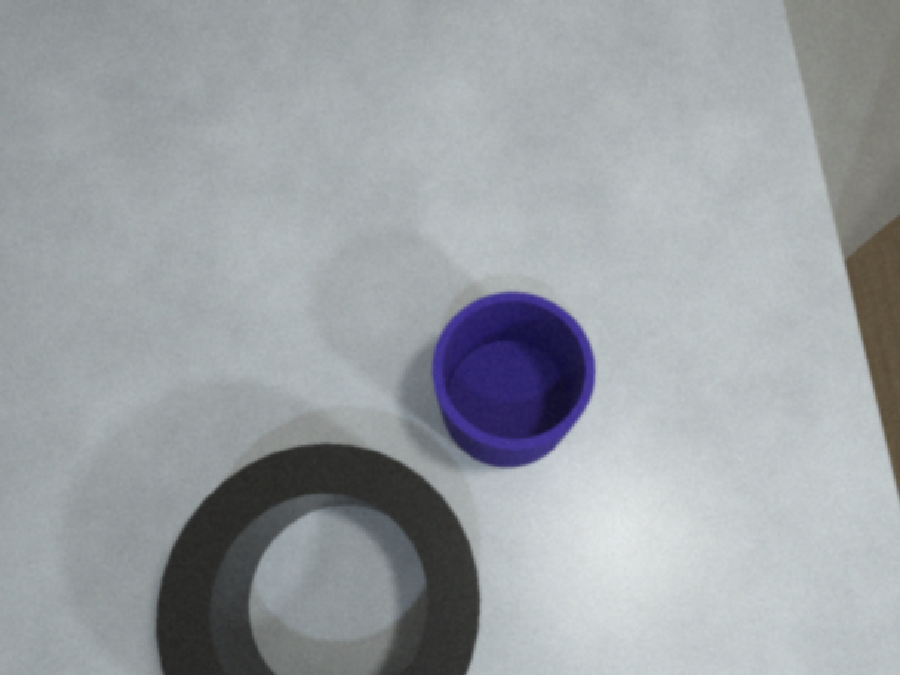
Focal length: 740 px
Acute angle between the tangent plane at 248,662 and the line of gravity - 0 degrees
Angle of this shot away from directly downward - 18 degrees
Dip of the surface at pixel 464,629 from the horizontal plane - 0 degrees
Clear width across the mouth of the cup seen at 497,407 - 5.3 cm
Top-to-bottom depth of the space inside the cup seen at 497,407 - 4.8 cm
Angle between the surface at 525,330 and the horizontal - 89 degrees
